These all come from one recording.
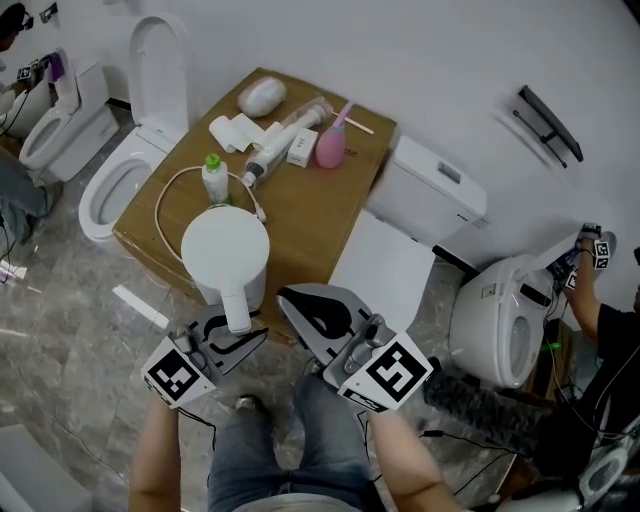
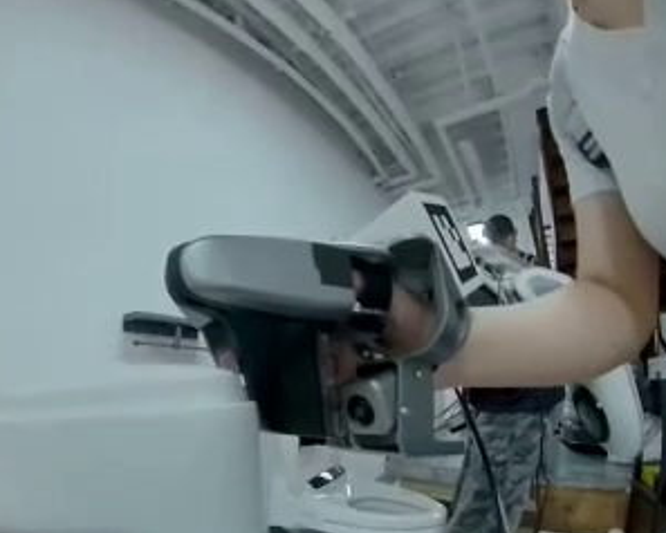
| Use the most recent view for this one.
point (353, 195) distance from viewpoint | 2.34 m |
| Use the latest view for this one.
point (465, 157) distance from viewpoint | 2.75 m |
